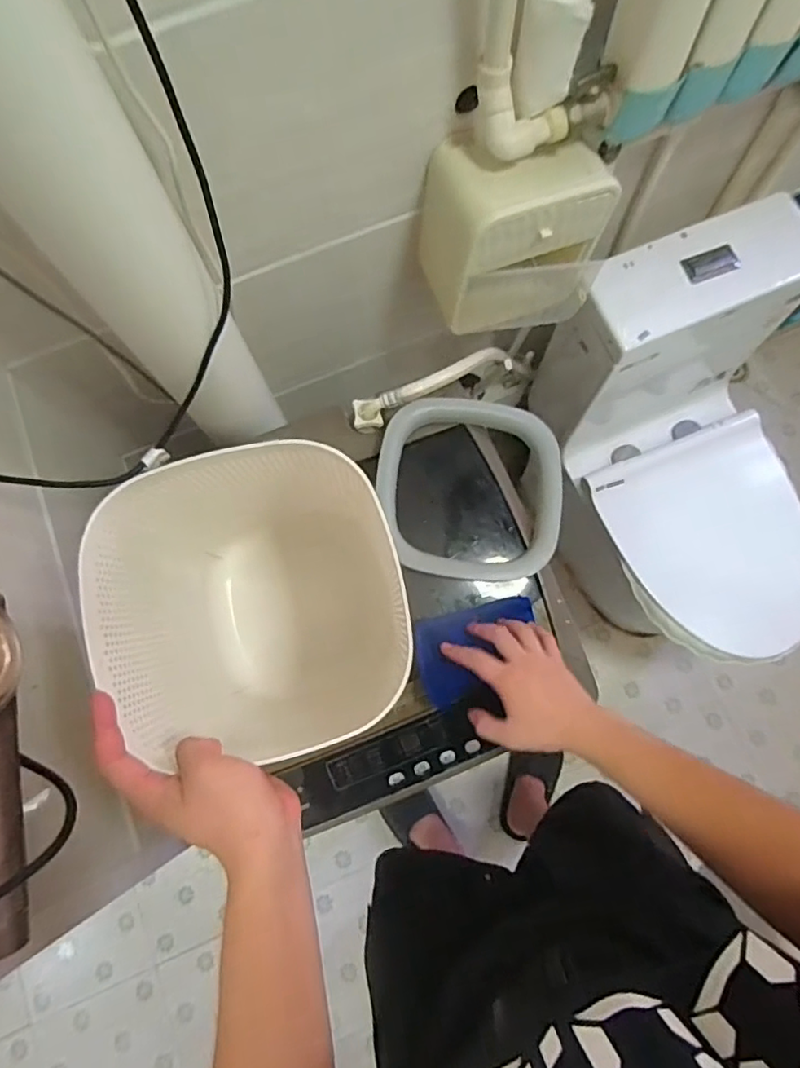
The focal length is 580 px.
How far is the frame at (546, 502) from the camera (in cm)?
70.7
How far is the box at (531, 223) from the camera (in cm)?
76.7
